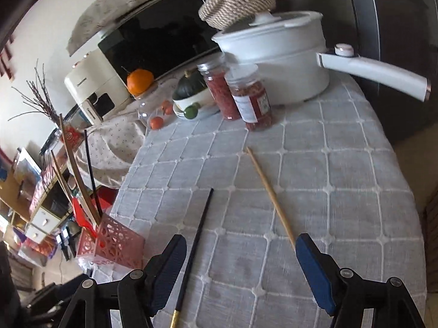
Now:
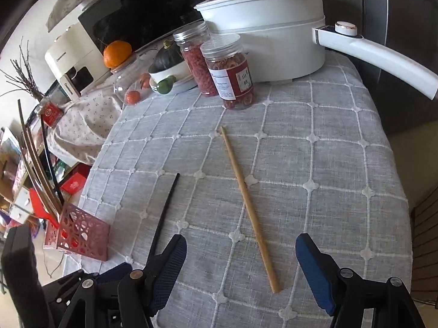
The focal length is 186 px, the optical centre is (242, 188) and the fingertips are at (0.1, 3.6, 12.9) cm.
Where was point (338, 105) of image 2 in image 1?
[345, 119]
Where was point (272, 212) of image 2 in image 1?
[299, 213]
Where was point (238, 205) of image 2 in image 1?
[269, 211]
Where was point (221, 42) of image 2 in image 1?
[241, 72]
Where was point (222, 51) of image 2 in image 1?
[244, 80]
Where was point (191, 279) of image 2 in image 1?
[230, 278]
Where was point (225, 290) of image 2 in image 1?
[263, 284]
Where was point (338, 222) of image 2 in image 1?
[354, 216]
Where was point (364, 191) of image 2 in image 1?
[374, 188]
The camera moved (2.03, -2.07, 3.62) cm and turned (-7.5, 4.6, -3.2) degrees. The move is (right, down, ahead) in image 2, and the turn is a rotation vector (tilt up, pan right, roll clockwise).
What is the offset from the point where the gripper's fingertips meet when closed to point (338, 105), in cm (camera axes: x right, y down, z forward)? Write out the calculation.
Match in image 1: (345, 119)
Lens distortion: too large to triangulate
Depth ≈ 23.9 cm
Right of the camera ≈ 15.0 cm
Down from the camera ≈ -13.0 cm
Offset = (right, down, depth) - fingertips = (15.0, -13.0, 23.9) - (0.1, 3.6, 12.9) = (14.9, -16.6, 11.0) cm
If I closed now, would that point be between the fingertips? no
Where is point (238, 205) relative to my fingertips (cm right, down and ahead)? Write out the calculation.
Match in image 1: (269, 211)
Lens distortion: small
With the camera's turn undone = (269, 211) rotated by (7.5, -4.6, 3.2) degrees = (253, 187)
Disparity in y = 187 - 205 = -18 px
Pixels from centre = 187 - 188 = -1 px
Depth = (focal length * move down - pixels from centre * move ahead) / disparity = (186 * (-2.07) - (-1) * 3.62) / (-18) = (-385.02 - (-3.62)) / (-18) = -381.4 / (-18) = 21.2 cm
Right of the camera = (x - centre x) * depth / focal length = (238 - 242) * 21.2 / 186 = -0.5 cm
Down from the camera = (y - centre y) * depth / focal length = (205 - 188) * 21.2 / 186 = 1.9 cm
Offset = (right, down, depth) - fingertips = (-0.5, 1.9, 21.2) - (0.1, 3.6, 12.9) = (-0.6, -1.7, 8.3) cm
If I closed now, would that point be between the fingertips? no
